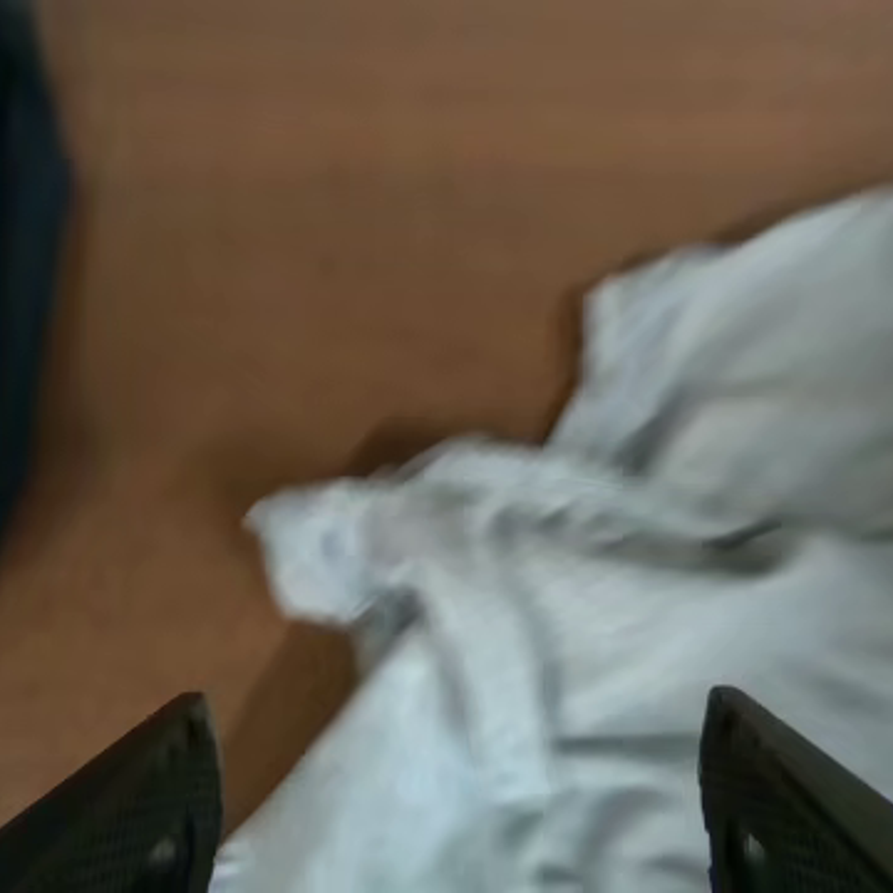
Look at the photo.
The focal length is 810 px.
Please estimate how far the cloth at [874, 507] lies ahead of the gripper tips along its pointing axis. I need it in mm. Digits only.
175

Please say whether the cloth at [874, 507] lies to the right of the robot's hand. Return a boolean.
True

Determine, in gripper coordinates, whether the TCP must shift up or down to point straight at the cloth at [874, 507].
down

